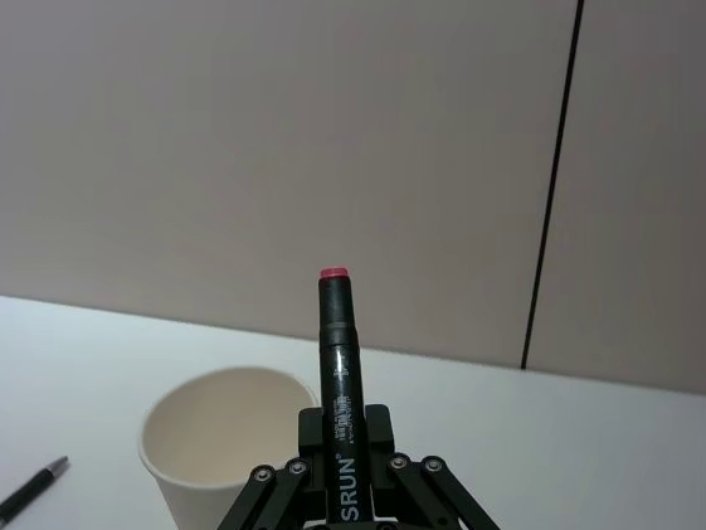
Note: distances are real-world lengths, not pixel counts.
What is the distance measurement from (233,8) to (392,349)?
0.341 meters

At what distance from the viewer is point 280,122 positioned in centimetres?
42.7

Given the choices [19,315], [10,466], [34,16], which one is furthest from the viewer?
[19,315]

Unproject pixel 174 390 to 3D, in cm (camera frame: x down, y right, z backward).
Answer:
(7.1, -10.0, -27.2)

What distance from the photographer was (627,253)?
1.342 feet

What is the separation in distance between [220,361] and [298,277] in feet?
0.373

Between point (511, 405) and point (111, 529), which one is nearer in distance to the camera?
point (111, 529)

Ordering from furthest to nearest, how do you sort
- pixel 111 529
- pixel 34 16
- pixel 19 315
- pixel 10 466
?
pixel 19 315 → pixel 34 16 → pixel 10 466 → pixel 111 529

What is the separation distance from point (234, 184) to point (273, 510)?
1.259ft

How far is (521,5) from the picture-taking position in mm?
342

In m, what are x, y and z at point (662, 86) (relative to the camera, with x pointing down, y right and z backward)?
(-0.122, 0.210, -0.346)

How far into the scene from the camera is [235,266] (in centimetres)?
51.7

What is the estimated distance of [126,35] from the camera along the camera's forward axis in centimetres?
42.0

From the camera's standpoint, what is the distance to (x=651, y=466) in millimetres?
346

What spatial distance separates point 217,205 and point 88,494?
27.1 cm

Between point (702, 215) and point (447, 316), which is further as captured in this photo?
point (447, 316)

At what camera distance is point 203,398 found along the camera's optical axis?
284 mm

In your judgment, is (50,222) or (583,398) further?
(50,222)

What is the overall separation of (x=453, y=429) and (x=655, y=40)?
303mm

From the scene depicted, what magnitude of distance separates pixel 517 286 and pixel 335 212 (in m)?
0.177

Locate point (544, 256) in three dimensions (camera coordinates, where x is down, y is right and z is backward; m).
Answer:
(-0.007, 0.163, -0.428)

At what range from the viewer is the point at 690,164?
1.199 feet

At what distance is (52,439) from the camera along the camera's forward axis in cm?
37.5
